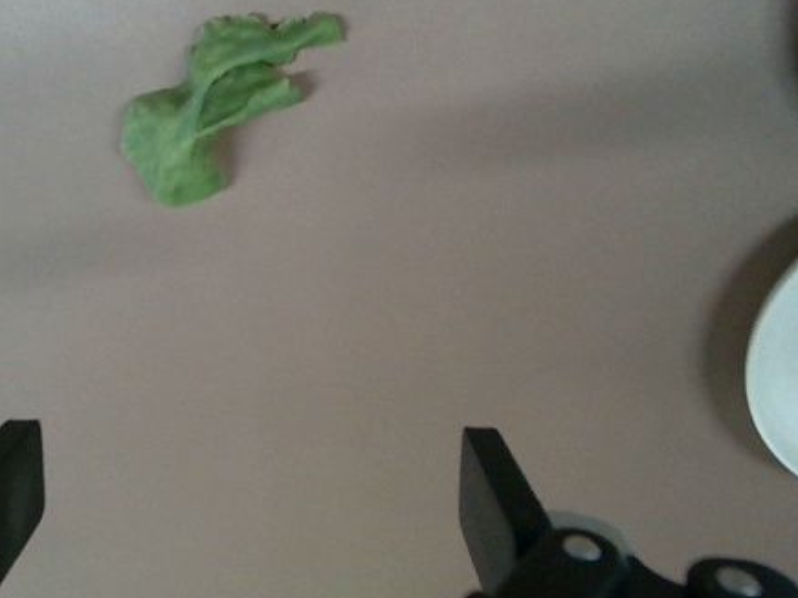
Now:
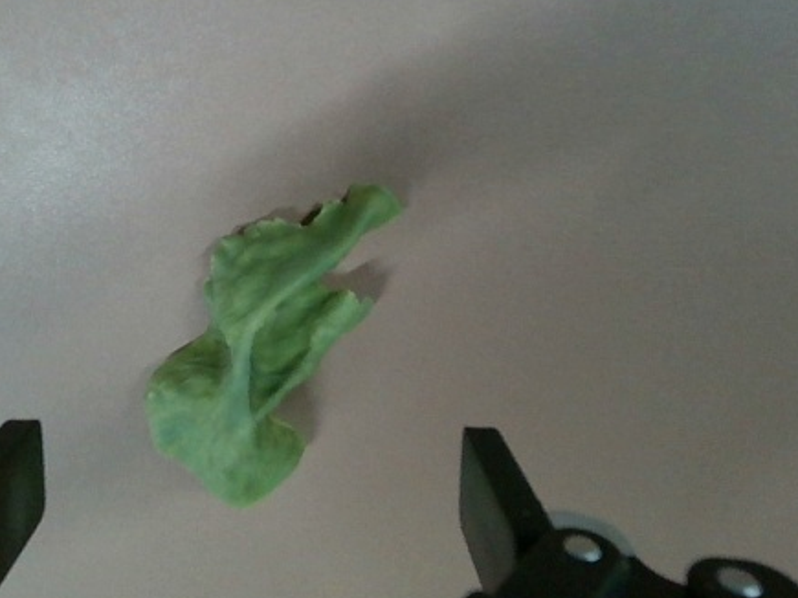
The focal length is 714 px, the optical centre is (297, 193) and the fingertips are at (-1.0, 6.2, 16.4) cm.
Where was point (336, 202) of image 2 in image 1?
[298, 19]
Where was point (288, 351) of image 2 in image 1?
[232, 105]
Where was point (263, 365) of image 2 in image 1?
[212, 107]
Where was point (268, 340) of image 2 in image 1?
[222, 94]
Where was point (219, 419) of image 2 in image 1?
[172, 130]
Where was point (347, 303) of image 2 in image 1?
[281, 86]
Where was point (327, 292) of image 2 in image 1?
[271, 78]
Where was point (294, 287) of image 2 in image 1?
[250, 58]
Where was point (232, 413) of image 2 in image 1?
[182, 129]
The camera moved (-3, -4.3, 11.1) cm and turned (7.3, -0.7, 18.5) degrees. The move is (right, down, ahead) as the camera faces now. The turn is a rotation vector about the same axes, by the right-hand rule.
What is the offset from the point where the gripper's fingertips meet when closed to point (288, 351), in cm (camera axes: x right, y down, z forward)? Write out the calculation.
Match in image 1: (232, 105)
Lens distortion: small
Without the rotation = (232, 105) rotated by (-7.3, 0.7, -18.5) degrees = (231, 218)
Shift in y = 218 - 351 = -133 px
Pixels from centre = 218 - 193 = 25 px
Depth = (focal length * move down - pixels from centre * move ahead) / shift = (714 * (-4.3) - 25 * 11.1) / (-133) = (-3070.2 - 277.5) / (-133) = -3347.7 / (-133) = 25.2 cm
Right of the camera = (x - centre x) * depth / focal length = (288 - 297) * 25.2 / 714 = -0.3 cm
Down from the camera = (y - centre y) * depth / focal length = (351 - 193) * 25.2 / 714 = 5.6 cm
From the fingertips = (right, down, depth) - fingertips = (-0.3, 5.6, 25.2) - (-1.0, 6.2, 16.4) = (0.7, -0.6, 8.8) cm
Would the fingertips close on that exact spot? no
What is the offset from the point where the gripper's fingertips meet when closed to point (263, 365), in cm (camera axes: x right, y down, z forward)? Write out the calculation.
Match in image 1: (212, 107)
Lens distortion: small
Without the rotation = (212, 107) rotated by (-7.3, 0.7, -18.5) degrees = (213, 227)
Shift in y = 227 - 365 = -138 px
Pixels from centre = 227 - 193 = 34 px
Depth = (focal length * move down - pixels from centre * move ahead) / shift = (714 * (-4.3) - 34 * 11.1) / (-138) = (-3070.2 - 377.4) / (-138) = -3447.6 / (-138) = 25.0 cm
Right of the camera = (x - centre x) * depth / focal length = (263 - 297) * 25.0 / 714 = -1.2 cm
Down from the camera = (y - centre y) * depth / focal length = (365 - 193) * 25.0 / 714 = 6.0 cm
From the fingertips = (right, down, depth) - fingertips = (-1.2, 6.0, 25.0) - (-1.0, 6.2, 16.4) = (-0.2, -0.2, 8.6) cm
Would the fingertips close on that exact spot? no
